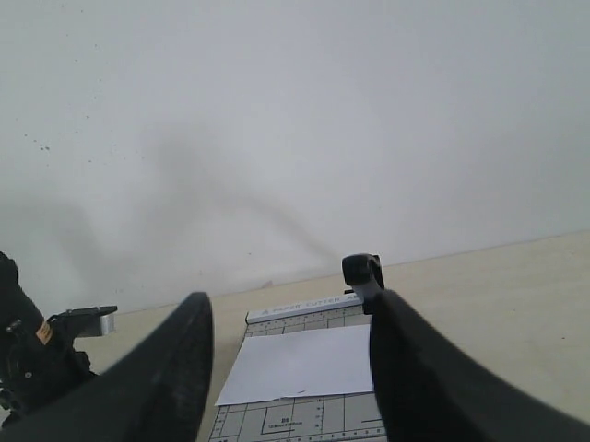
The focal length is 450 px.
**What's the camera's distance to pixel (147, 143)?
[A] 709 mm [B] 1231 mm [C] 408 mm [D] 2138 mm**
A

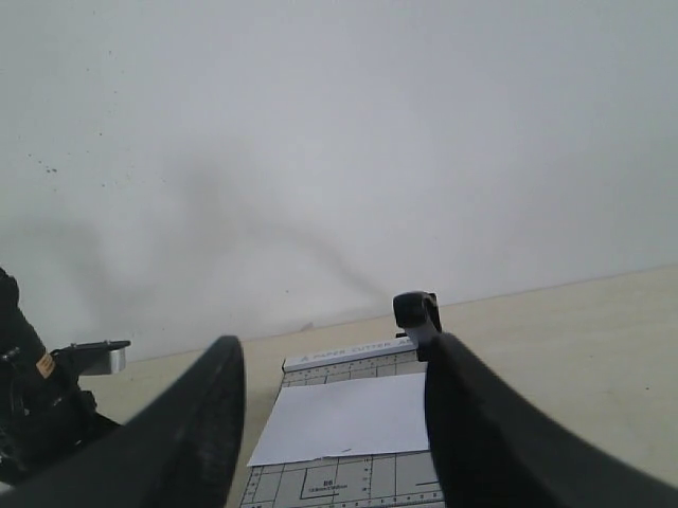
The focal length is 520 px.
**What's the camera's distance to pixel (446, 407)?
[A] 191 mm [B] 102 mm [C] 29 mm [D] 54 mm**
B

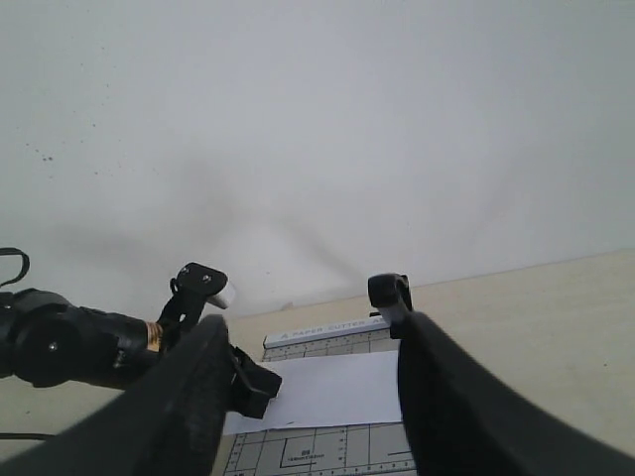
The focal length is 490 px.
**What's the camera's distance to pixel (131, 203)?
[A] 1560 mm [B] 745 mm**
B

